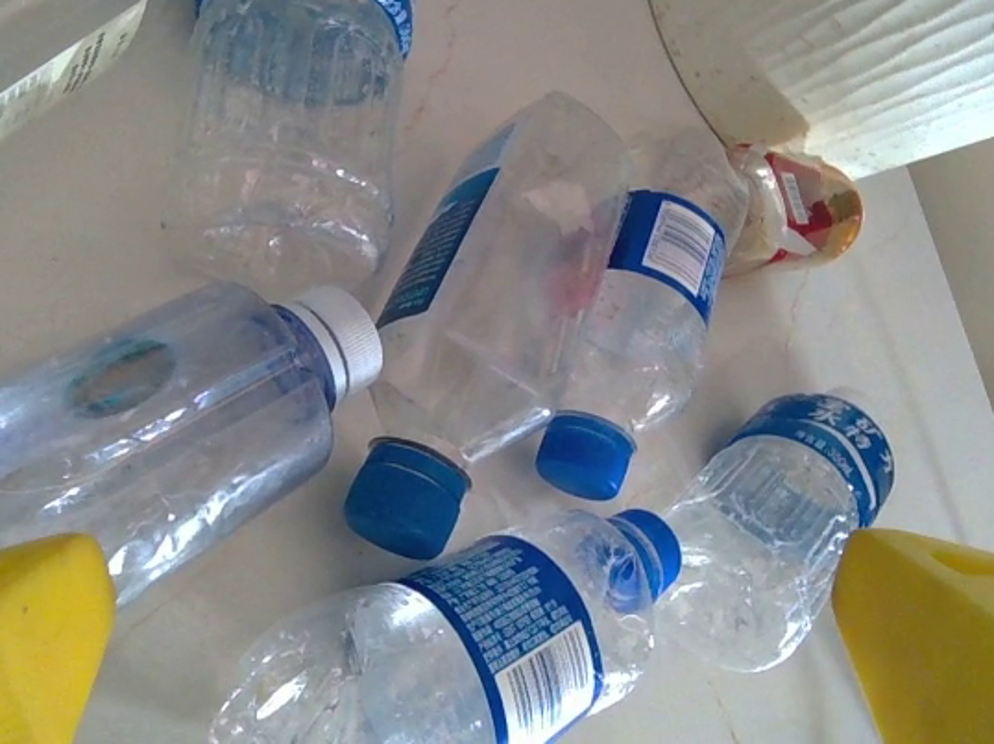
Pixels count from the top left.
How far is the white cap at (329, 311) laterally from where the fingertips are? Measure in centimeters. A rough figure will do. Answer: Roughly 4 cm to the left for the white cap at (329, 311).
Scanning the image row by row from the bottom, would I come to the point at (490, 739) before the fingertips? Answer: Yes.
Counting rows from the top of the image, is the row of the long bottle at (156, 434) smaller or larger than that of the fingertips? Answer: The row number is smaller for the long bottle at (156, 434).
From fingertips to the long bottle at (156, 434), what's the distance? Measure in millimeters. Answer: Something like 83 mm.
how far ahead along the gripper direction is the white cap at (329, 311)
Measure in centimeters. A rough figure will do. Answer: 10 cm in the pointing direction.
